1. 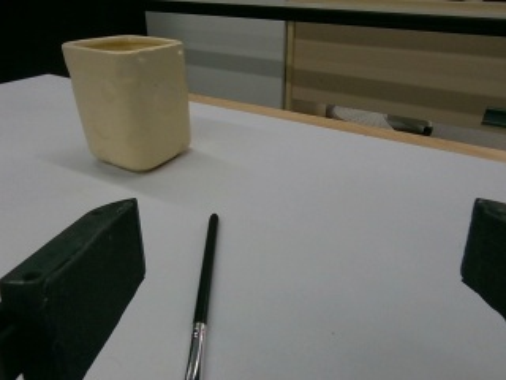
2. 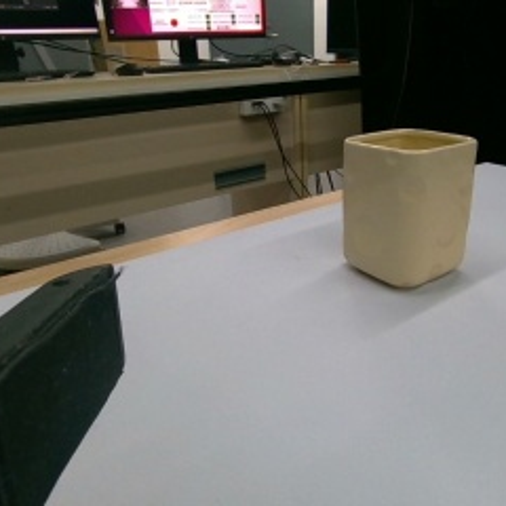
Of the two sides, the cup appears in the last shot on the right.
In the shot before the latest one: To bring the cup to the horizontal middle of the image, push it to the right.
